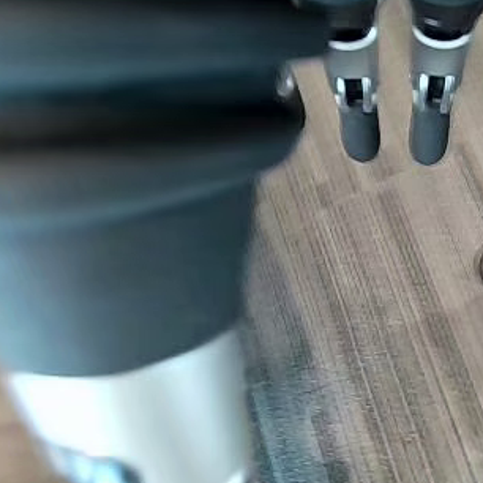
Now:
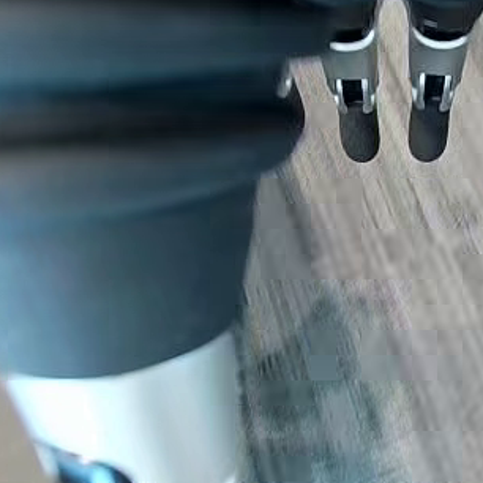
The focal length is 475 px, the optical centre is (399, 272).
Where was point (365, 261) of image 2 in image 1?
[301, 207]
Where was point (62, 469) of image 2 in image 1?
on the gripper
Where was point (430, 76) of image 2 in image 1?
on the gripper
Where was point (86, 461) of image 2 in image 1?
on the gripper
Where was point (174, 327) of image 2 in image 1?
on the gripper
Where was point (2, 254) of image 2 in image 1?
on the gripper
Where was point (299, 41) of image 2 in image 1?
on the gripper
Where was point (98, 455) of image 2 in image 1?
on the gripper
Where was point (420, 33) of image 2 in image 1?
on the gripper
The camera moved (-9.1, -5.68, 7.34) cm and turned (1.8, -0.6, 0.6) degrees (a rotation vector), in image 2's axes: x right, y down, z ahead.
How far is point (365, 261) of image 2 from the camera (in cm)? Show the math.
Match in image 1: (301, 207)
Lens distortion: small
Corrected for the turn = (301, 207) rotated by (-1.8, 0.6, -0.6) degrees = (306, 223)
Shift in x = 306 − 365 = -59 px
Pixels from centre = 306 − 399 = -93 px
Depth = (focal length × move right − pixels from centre × move ahead) ÷ shift = (475 × (-9.1) − (-93) × 7.34) ÷ (-59) = (-4322.5 − (-682.62)) ÷ (-59) = -3639.88 ÷ (-59) = 61.7 cm
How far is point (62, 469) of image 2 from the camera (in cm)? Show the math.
Match in image 1: it moves with the camera, so can't triangulate
Depth ≈ 9.1 cm
